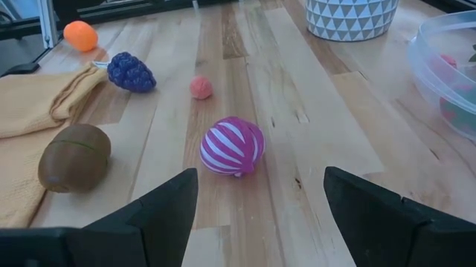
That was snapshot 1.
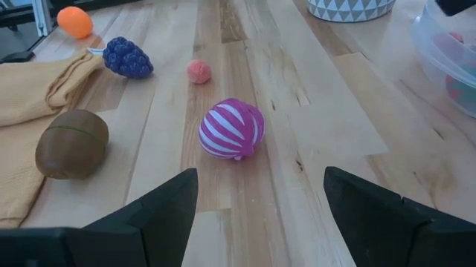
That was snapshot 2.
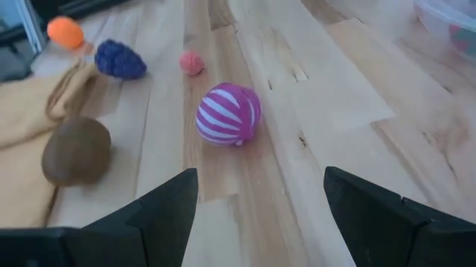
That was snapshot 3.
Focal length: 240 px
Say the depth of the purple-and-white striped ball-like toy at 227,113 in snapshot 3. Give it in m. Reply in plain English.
In camera coordinates, the purple-and-white striped ball-like toy at 227,113 in snapshot 3 has a depth of 0.175 metres.
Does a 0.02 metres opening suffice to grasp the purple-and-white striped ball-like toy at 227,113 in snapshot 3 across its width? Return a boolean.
false
